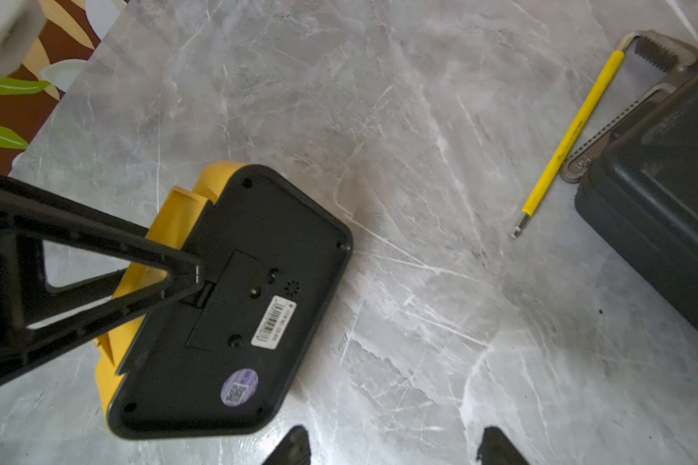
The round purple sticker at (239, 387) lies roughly 15.5cm from the fingertips.
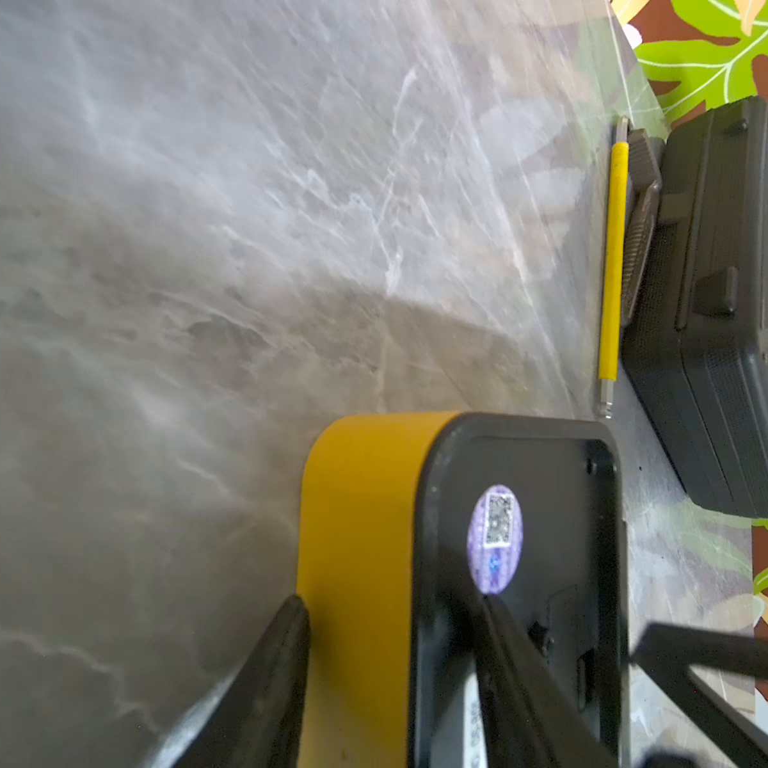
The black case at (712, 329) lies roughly 22.7cm from the fingertips.
